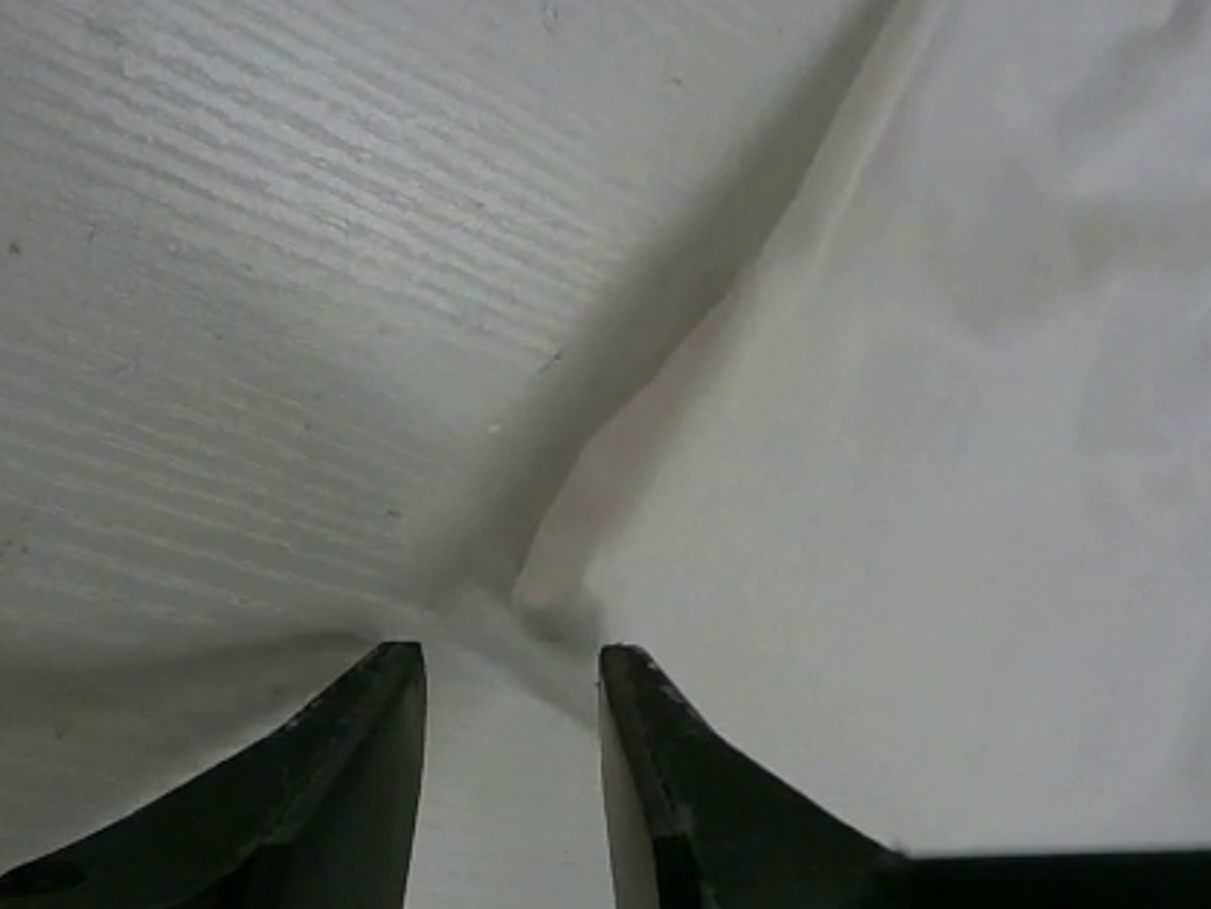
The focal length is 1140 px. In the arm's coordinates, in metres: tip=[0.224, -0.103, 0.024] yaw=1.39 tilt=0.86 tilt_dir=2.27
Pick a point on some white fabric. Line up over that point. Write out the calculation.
White fabric: at (1017, 515)
Going straight down, the gripper lands at: (440, 636)
Error right in the image: about 0.137 m
Error up in the image: about -0.001 m
Image right, in the arm's axes = (cos(yaw), sin(yaw)) = (cos(1.39), sin(1.39)) = (0.180, 0.984)
Image up, in the arm's axes = (-sin(yaw), cos(yaw)) = (-0.984, 0.180)
Move = error right * image right + error up * image up = 0.137 * (0.180, 0.984) + (-0.001) * (-0.984, 0.180) = (0.026, 0.135) m
New position = tip + move = (0.224, -0.103) + (0.026, 0.135) = (0.250, 0.032) m
Length of the move = sqrt(0.026^2 + 0.135^2) = 0.137 m
Lined up to begin with (within 0.02 m)? 0.137 >= 0.02, so no
